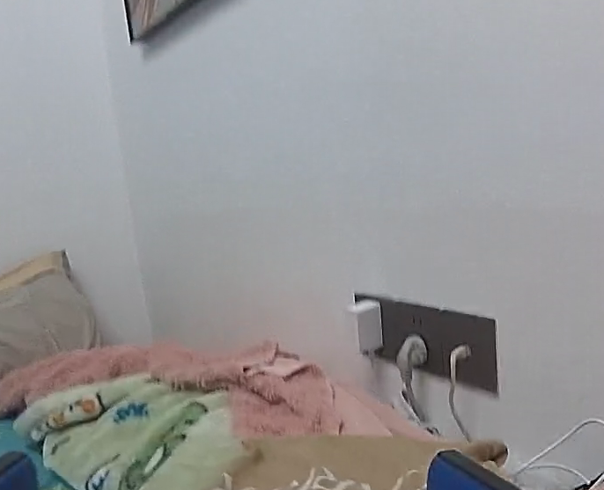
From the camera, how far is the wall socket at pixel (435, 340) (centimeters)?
76.4 cm

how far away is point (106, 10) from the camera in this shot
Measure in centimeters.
157.1 cm

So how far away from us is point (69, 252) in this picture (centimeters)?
160.2 cm

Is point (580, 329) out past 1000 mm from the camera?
no

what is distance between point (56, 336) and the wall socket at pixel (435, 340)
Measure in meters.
0.956 m

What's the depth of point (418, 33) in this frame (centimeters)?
69.6 cm

